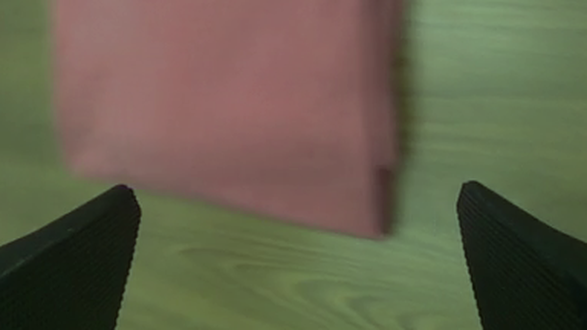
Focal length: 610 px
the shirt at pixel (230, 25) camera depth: 32.1 centimeters.
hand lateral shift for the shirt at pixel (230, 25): Left by 4.0 centimeters.
